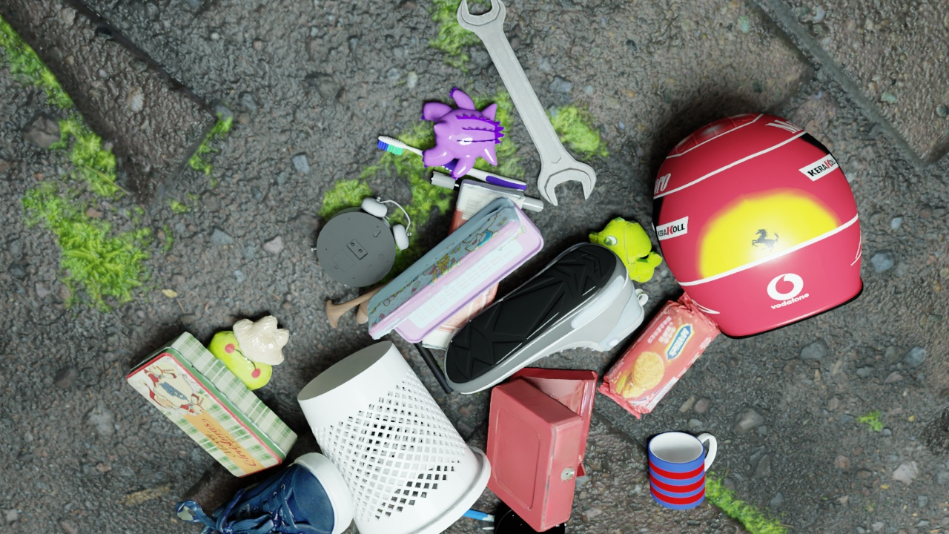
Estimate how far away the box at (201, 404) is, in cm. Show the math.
Edge pixels: (155, 350), (280, 463)
Actual size: about 21.4 cm
Size in the image = sqrt((280 - 155)^2 + (463 - 350)^2) = 169 px
Focal length: about 680 px
Depth = focal length * actual size / size in the image = 680 * 21.4 / 169 = 86.1 cm
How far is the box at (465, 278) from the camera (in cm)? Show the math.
Edge pixels: (371, 337), (528, 217)
Actual size: about 22.4 cm
Size in the image = sqrt((528 - 371)^2 + (337 - 217)^2) = 198 px
Depth = focal length * actual size / size in the image = 680 * 22.4 / 198 = 76.9 cm
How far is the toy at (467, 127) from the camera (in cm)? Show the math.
Edge pixels: (457, 88), (457, 178)
Actual size: about 10.4 cm
Size in the image = 178 - 88 = 90 px
Depth = focal length * actual size / size in the image = 680 * 10.4 / 90 = 78.6 cm
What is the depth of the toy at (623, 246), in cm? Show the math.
Edge pixels: (594, 232), (648, 281)
Actual size: about 9.1 cm
Size in the image = sqrt((648 - 594)^2 + (281 - 232)^2) = 73 px
Depth = focal length * actual size / size in the image = 680 * 9.1 / 73 = 84.8 cm
